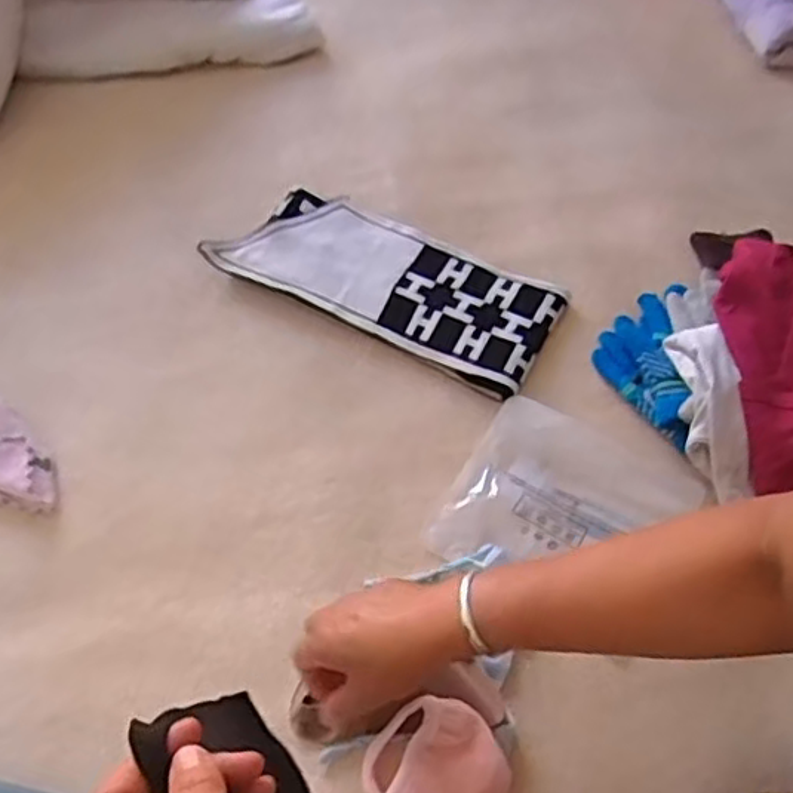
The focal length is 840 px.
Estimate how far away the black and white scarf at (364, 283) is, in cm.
74.8
